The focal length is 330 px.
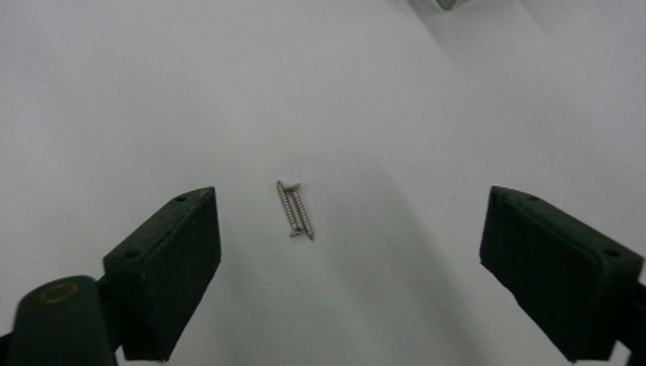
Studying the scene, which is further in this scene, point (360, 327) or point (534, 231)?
point (360, 327)

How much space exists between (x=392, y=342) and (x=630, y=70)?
16.7cm

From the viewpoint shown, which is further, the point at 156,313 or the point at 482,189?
the point at 482,189

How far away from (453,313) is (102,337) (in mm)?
130

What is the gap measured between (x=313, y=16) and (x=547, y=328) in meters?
0.146

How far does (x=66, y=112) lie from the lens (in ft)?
0.468

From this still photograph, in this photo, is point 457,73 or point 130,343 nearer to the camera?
point 130,343

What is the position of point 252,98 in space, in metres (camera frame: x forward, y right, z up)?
(0.147, -0.031, 0.037)

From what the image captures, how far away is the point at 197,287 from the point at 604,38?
0.204 m

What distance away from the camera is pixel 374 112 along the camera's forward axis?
0.487 ft

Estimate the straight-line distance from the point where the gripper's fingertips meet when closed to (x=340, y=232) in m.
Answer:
0.033

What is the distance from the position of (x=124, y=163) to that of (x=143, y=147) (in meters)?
0.011

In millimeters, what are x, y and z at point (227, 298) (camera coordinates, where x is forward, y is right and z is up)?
(136, -39, -48)

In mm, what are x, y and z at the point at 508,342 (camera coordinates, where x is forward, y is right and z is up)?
(139, 78, -67)

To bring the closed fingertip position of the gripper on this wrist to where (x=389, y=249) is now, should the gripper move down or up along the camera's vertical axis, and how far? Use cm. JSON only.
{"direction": "down", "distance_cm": 2.2}

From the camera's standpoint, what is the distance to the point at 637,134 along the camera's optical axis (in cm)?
15.2

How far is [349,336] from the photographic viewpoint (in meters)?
0.136

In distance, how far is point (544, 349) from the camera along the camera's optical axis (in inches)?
5.46

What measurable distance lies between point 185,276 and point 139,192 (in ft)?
0.267

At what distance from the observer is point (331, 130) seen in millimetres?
147

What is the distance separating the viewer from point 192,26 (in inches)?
5.90

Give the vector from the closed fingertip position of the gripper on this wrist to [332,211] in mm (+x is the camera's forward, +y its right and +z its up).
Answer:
(30, -4, -6)

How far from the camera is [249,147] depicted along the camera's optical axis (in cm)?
14.4

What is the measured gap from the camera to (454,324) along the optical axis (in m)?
0.139

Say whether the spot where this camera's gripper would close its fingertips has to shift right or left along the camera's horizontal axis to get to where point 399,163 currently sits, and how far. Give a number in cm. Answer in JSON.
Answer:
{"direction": "right", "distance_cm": 2.5}
